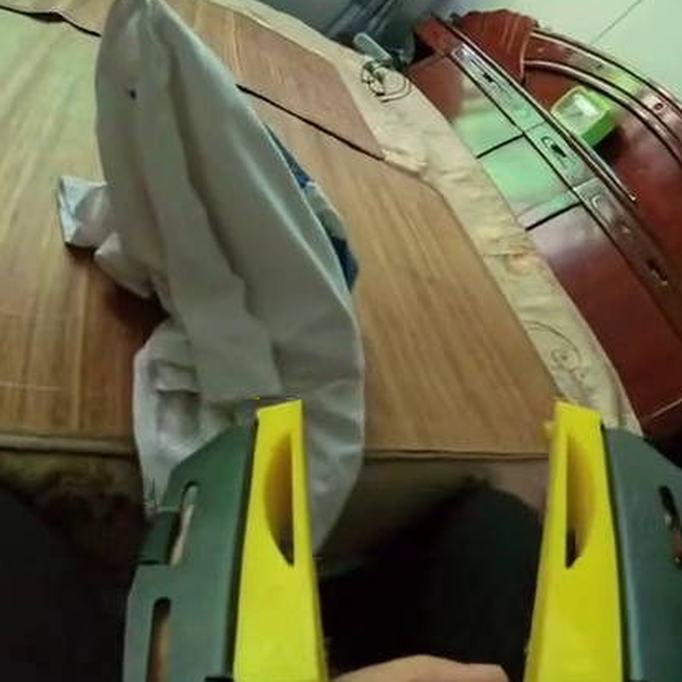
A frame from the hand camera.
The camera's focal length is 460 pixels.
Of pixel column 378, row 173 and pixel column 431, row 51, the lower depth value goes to pixel column 378, row 173.
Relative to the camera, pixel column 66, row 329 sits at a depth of 0.54m.
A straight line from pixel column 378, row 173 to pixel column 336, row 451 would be 1.22m long.
